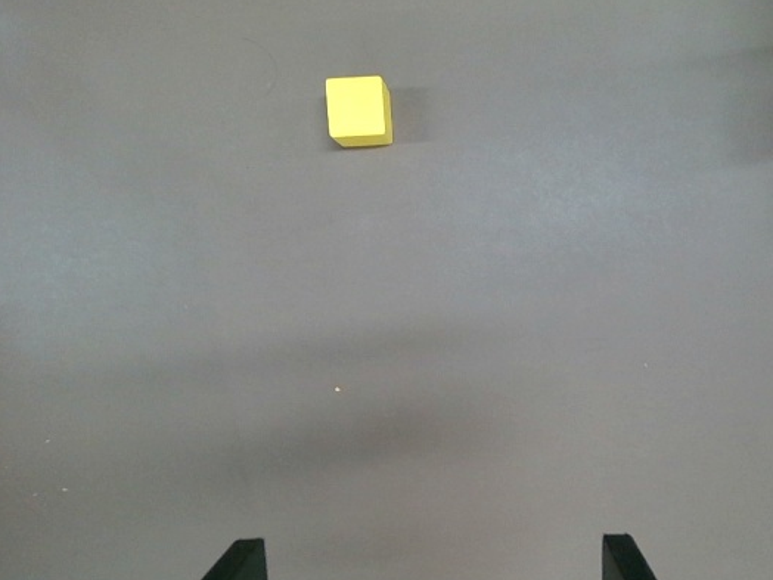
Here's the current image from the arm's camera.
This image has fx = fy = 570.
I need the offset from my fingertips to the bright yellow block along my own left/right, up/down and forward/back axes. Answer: Left: 3.2 inches, up: 8.8 inches, forward: 13.7 inches.
